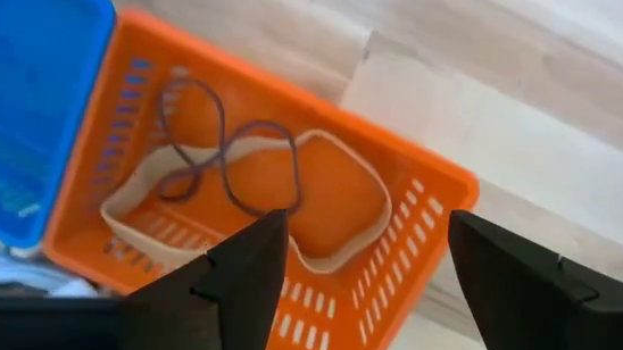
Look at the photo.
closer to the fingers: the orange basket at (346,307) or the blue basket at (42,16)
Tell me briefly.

I'd say the orange basket.

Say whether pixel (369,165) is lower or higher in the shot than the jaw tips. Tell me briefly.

In the shot, pixel (369,165) appears higher than the jaw tips.

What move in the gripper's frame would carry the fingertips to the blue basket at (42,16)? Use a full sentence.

Move the gripper 16.4 cm left, 6.0 cm up and 11.0 cm forward.

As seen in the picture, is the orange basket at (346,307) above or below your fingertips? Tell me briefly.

The orange basket at (346,307) appears below the fingertips in the picture.

